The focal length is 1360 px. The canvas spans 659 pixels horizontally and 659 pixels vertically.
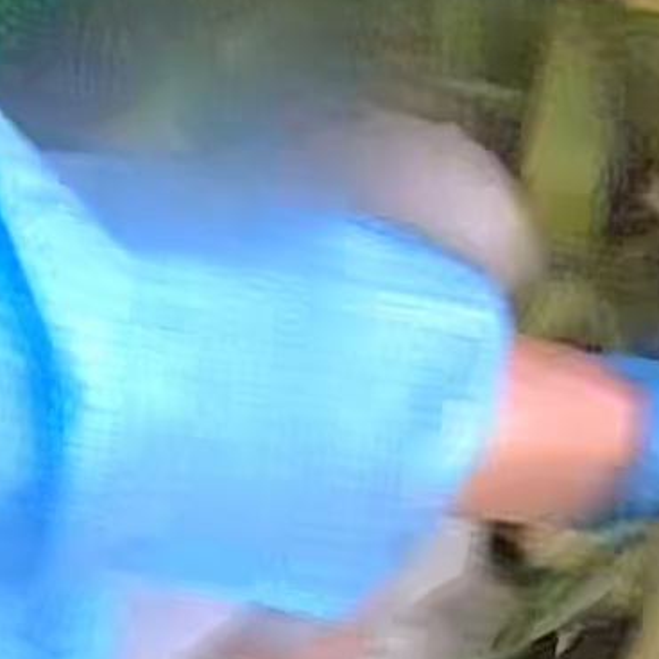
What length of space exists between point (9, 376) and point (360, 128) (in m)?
0.235

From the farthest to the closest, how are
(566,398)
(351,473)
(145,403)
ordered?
1. (566,398)
2. (351,473)
3. (145,403)

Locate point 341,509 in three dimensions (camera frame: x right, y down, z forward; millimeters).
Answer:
(3, 49, 373)

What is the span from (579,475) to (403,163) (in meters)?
0.144

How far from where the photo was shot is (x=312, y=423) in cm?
35.6

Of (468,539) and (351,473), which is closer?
(351,473)

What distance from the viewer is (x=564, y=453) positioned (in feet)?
1.450

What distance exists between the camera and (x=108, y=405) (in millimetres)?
319

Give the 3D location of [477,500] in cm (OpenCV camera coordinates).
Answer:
(4.9, 5.7, 44.8)

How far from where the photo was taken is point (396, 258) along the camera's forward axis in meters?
0.370

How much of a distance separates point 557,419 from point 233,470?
132mm

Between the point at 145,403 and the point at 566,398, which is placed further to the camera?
the point at 566,398

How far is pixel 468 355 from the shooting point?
378 mm

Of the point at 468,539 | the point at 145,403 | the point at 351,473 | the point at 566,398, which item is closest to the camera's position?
the point at 145,403

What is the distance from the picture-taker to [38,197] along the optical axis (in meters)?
0.299

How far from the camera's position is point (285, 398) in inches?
13.73

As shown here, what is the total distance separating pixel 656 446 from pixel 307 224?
0.161 metres

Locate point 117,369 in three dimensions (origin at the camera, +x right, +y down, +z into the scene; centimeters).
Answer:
(-4.8, 0.9, 31.5)

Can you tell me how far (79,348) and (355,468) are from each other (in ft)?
0.305

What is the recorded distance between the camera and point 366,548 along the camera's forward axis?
389 millimetres

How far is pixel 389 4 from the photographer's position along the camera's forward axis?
0.899 meters

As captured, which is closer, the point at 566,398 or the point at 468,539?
the point at 566,398
